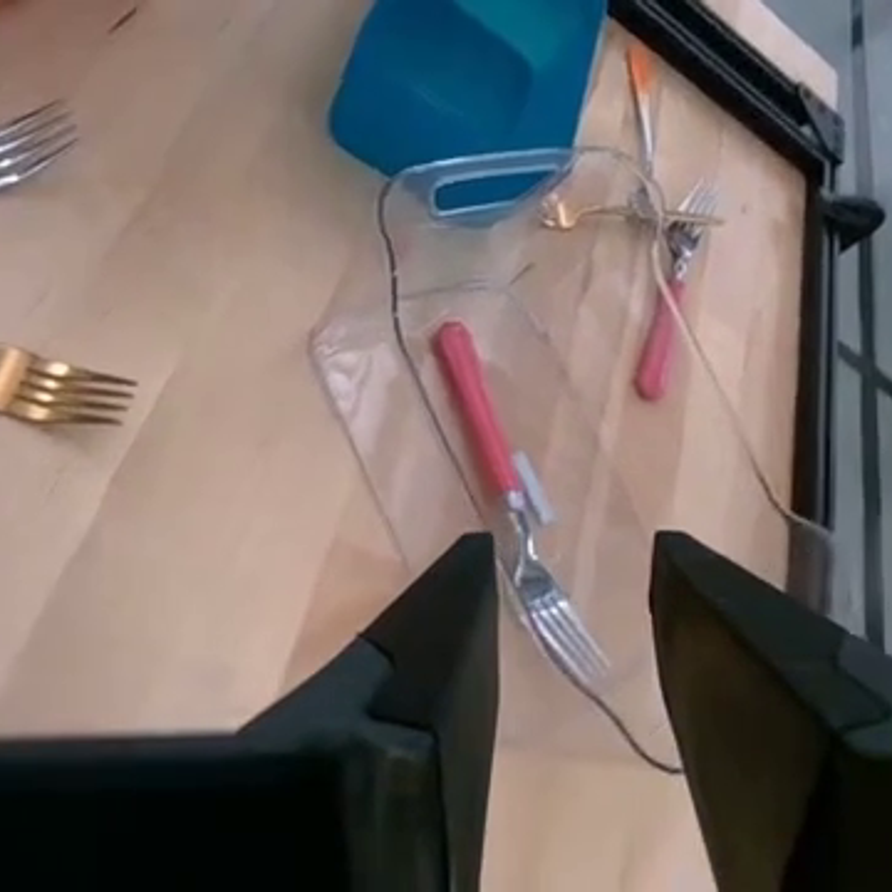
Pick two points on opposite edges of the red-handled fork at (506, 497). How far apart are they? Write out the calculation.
Physical size ≈ 19.5 cm
Edges: (438, 332), (583, 682)
Size in the image = sqrt((583 - 438)^2 + (682 - 332)^2) = 379 px
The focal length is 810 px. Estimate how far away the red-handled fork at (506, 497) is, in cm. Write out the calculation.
Depth = focal length * physical size / size in the image = 810 * 19.5 / 379 = 41.7 cm
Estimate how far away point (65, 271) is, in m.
0.337
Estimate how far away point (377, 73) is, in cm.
38.9
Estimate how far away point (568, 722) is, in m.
0.393
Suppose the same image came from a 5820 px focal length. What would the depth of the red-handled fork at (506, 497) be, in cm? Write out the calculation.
Depth = focal length * physical size / size in the image = 5820 * 19.5 / 379 = 299.4 cm
